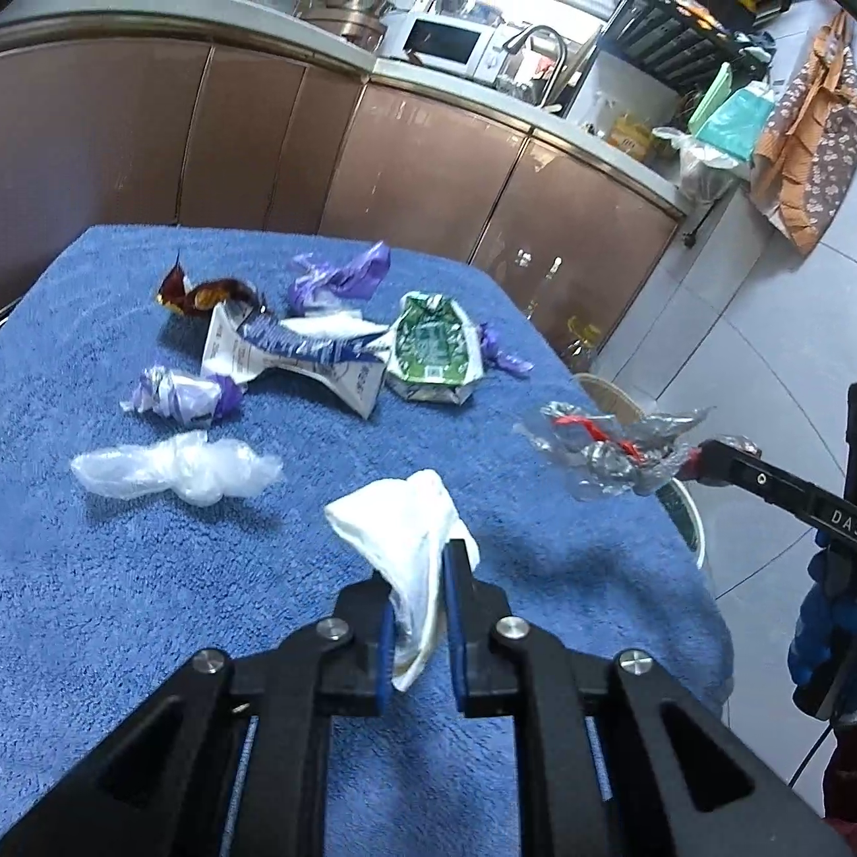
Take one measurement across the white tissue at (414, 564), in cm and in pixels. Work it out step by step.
True span ≈ 4.9 cm
Endpoints: (381, 480), (442, 632)
Apparent span = √((442 - 381)² + (632 - 480)²) = 164 px
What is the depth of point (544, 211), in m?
0.881
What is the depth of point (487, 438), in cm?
30.7
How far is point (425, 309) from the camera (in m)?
0.351
